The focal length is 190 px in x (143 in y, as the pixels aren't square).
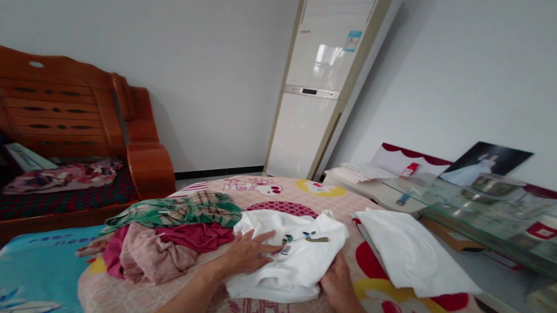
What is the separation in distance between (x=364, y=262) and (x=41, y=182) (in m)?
1.262

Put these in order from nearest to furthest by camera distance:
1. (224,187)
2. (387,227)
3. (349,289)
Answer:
(349,289) < (387,227) < (224,187)

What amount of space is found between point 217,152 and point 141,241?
53.12 inches

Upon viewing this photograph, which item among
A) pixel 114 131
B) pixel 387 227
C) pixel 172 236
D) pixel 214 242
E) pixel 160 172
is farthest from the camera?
pixel 114 131

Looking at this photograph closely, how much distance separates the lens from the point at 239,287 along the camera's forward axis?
305 mm

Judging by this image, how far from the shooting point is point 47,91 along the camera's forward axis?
3.061 ft

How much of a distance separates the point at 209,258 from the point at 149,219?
0.175 m

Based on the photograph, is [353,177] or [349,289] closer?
[349,289]

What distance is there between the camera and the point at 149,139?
3.755ft

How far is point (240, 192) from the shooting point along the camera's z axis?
67.3cm

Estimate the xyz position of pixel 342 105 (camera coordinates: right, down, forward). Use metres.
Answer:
(0.401, -0.420, 1.324)

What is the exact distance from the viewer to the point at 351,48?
3.971 ft

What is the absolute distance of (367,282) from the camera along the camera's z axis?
0.370m

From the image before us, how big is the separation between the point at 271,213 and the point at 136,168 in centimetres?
60.2

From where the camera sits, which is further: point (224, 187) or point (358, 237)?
point (224, 187)

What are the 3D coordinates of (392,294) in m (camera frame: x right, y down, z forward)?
(0.242, 0.384, 0.346)

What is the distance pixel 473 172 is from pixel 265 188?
3.776ft

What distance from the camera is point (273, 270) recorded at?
322mm

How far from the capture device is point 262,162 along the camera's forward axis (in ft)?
6.024

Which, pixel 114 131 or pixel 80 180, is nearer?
pixel 80 180

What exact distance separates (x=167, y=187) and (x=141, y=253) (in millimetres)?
537

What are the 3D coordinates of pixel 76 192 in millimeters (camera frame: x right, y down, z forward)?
(-856, 200, 765)

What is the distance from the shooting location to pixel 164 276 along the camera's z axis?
299 millimetres
